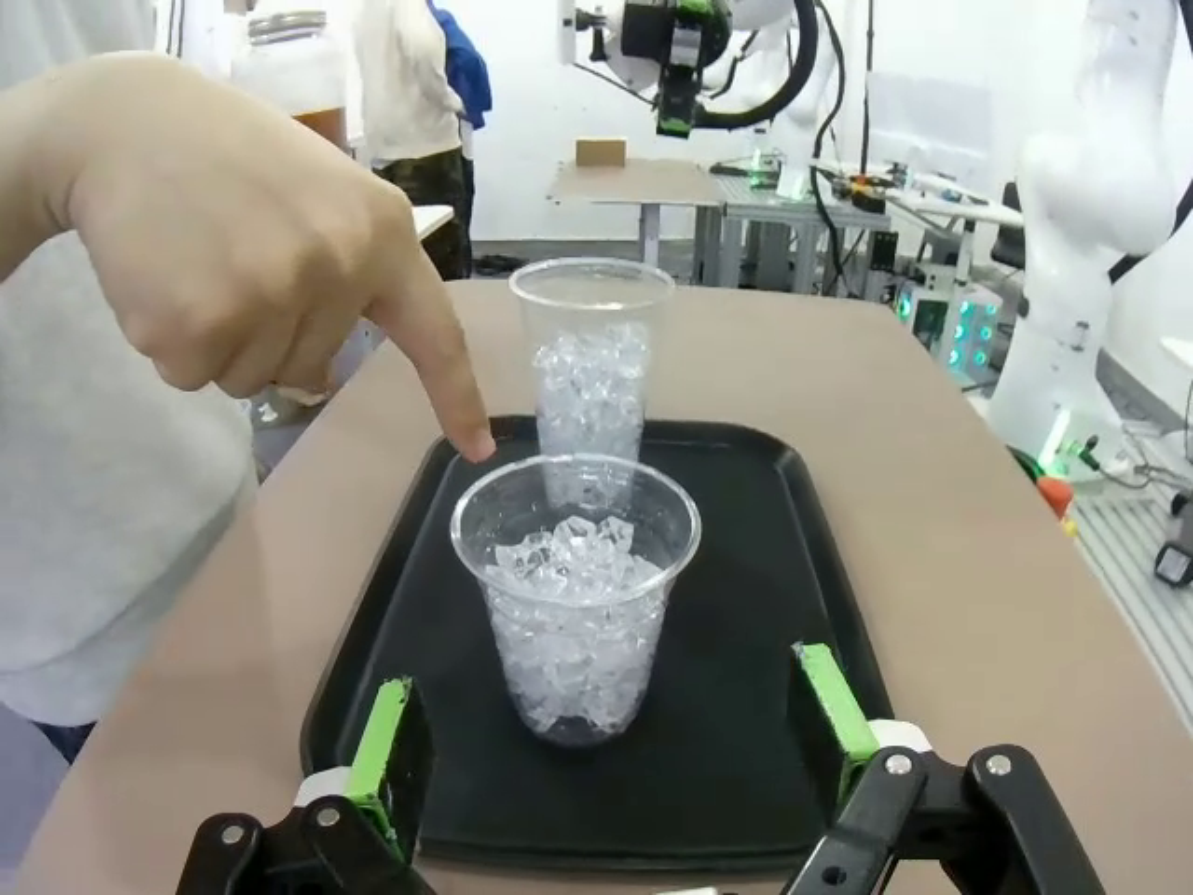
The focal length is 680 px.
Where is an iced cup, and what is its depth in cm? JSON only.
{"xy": [578, 577], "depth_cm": 26.3}
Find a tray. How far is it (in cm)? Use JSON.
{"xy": [701, 787], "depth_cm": 26.6}
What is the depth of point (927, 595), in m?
0.364
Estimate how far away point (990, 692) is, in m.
0.299
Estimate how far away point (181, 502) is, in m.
0.383
